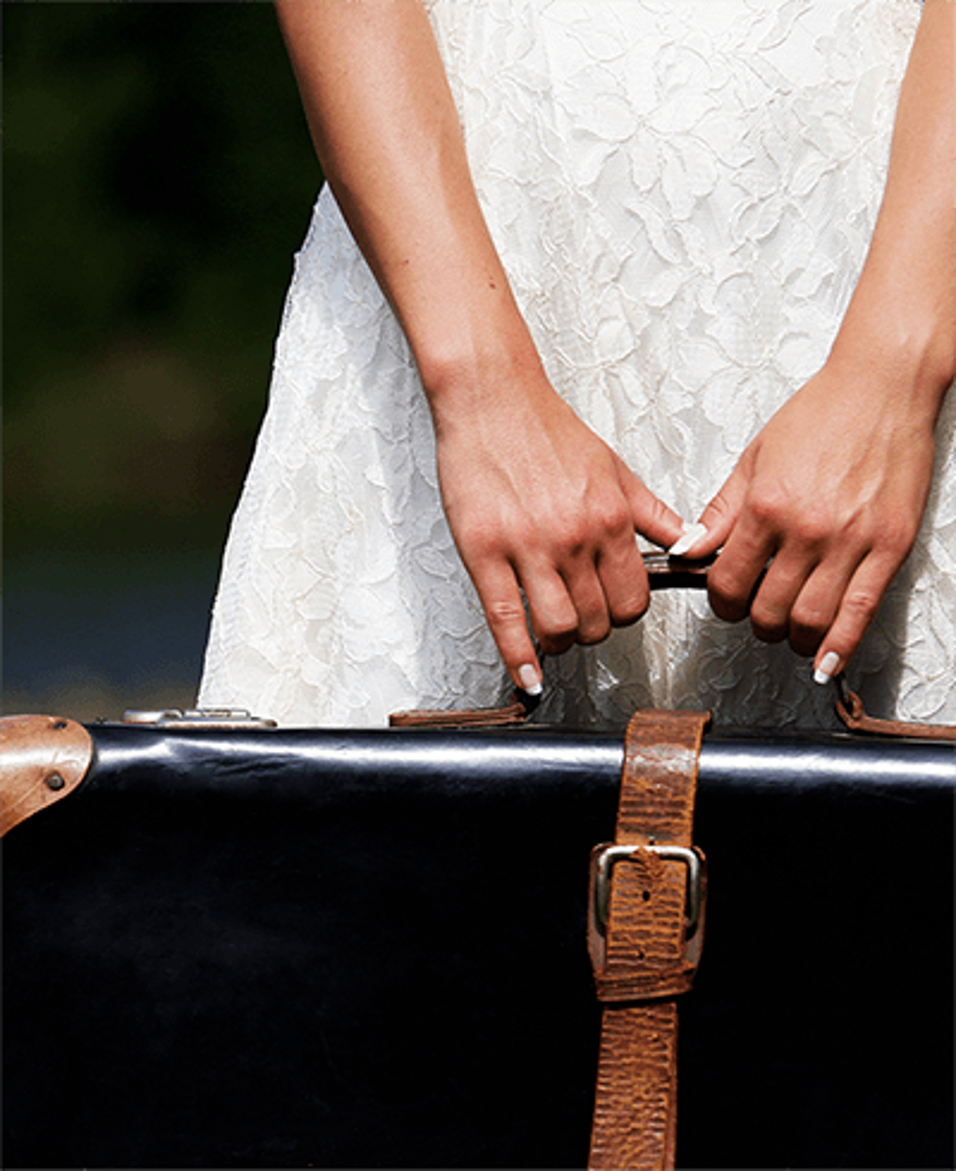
### distance from the metal buckle seen at (629,851) to the silver hardware seen at (197,718)?
1. 89.9 cm
2. 22.7 cm
3. 56.9 cm
4. 36.0 cm
2.

### Tell me the distance from the camera to the silver hardware seen at (197,718).
1. 130.1 cm
2. 85.7 cm
2.

### Tell me the distance from the viewpoint to the spot at pixel (397,969).
1. 78.4 cm
2. 164.3 cm
1.

### Estimate how far from the lens the metal buckle seen at (629,851) is.
1. 128.5 cm
2. 76.1 cm
2.

### How far back from the lens is the spot at pixel (374,192)?
1. 183.6 cm
2. 86.7 cm
2.

### How far does the camera sit from the spot at pixel (56,761)?
1. 80.1 cm
2. 131.4 cm
1.

### At what distance from the camera does the spot at pixel (761,569) appear?
1. 169.5 cm
2. 83.0 cm
2.

